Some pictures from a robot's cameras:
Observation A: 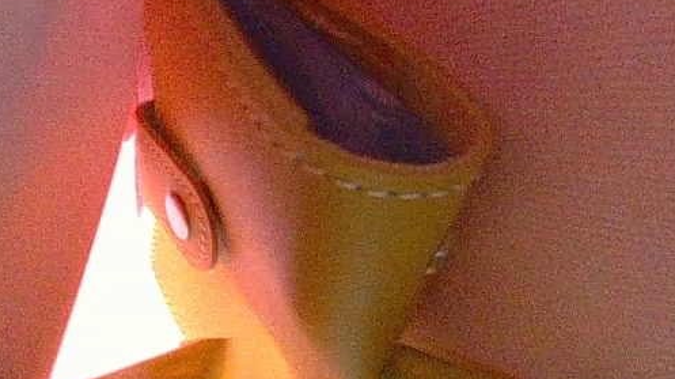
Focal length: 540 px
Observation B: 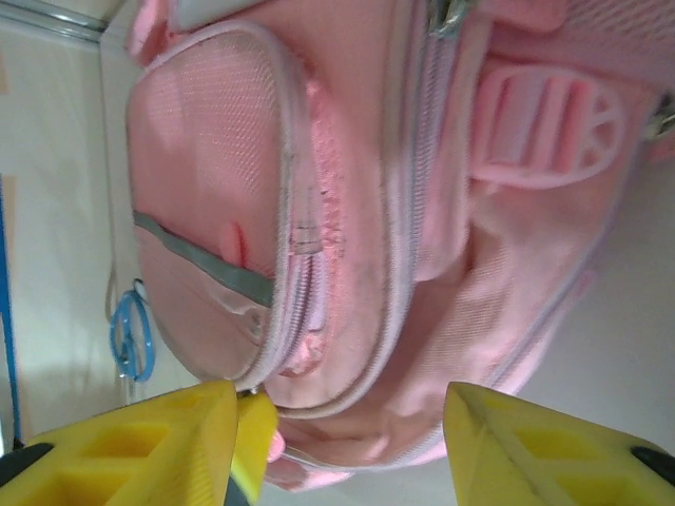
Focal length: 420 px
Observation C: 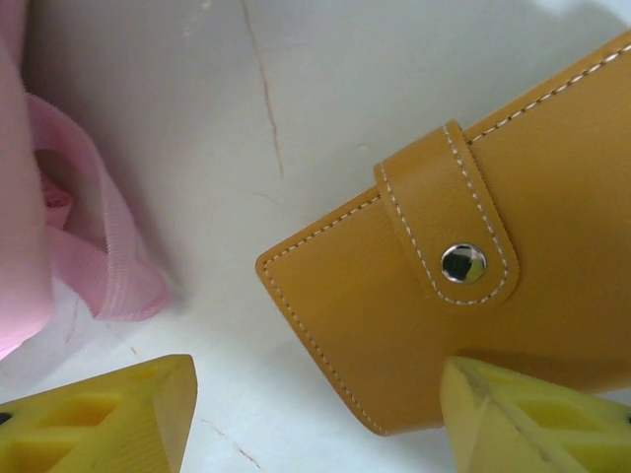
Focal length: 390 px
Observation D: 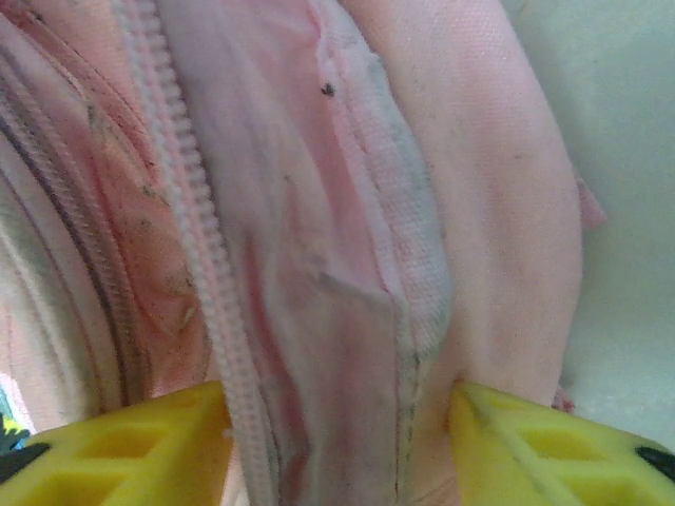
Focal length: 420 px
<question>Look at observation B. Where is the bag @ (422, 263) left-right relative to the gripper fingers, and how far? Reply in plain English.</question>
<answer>To be in line with the bag @ (422, 263), the fingertips should slide 1.1 in to the right.</answer>
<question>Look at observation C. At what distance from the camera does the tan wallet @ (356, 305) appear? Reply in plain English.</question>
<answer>From the lens, the tan wallet @ (356, 305) is about 4.1 in away.</answer>
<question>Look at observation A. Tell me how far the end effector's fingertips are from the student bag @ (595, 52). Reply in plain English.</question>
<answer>Distance from the fingertips to the student bag @ (595, 52): 2.6 in.</answer>
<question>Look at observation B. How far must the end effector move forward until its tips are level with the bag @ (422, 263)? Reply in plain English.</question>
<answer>The forward distance from the fingertips along the approach axis to the bag @ (422, 263) is 2.5 in.</answer>
